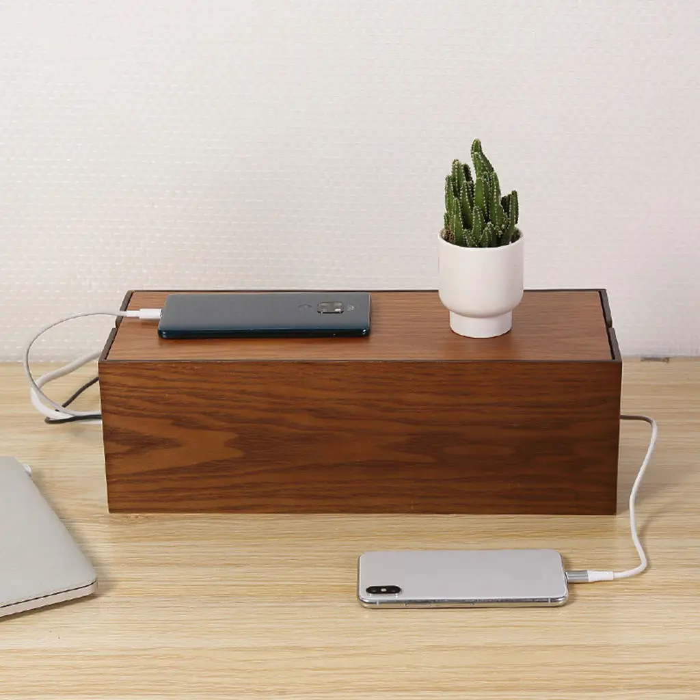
how long is the wooden box lid actually, not in the image
Answer: It's about 0.38 m long.
Which is greater in size, the dark blue smartphone seen at (265, 315) or the dark brown wood box seen at (369, 415)?
Answer: The dark brown wood box, by longest dimension.
What distance separates the white smartphone seen at (462, 579) from the camera?
Answer: The depth is 1.20 m.
How long is the white smartphone seen at (462, 579) from one end to the other?
Answer: I make the white smartphone seen at (462, 579) about 0.15 m.
need distance the dark brown wood box seen at (369, 415) to the wooden box lid seen at (398, 334)
Answer: ~0.07 m
Can you tell how far the dark blue smartphone seen at (265, 315) is from the camera?
Answer: Its depth is about 1.31 m.
